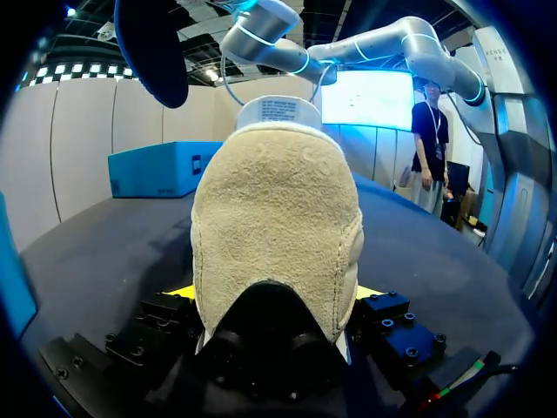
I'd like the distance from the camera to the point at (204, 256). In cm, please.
Looks like 7.1 centimetres.
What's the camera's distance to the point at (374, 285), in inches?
Approximately 5.9 inches.
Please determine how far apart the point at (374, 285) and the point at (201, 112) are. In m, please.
The distance is about 2.905 metres.
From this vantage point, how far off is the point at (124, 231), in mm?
The point at (124, 231) sits about 232 millimetres away.
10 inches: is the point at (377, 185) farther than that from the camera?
Yes.
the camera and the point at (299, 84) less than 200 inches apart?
Yes.
